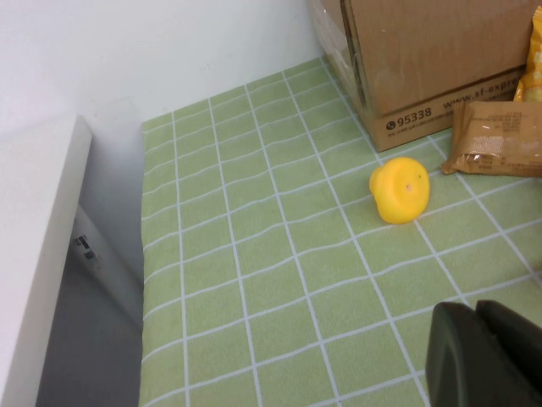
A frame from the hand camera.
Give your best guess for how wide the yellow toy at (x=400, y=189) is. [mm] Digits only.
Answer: 44
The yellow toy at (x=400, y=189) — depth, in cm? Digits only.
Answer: 38.3
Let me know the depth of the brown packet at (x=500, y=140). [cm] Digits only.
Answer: 39.1
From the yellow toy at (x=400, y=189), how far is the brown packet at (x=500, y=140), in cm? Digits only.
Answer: 8.7
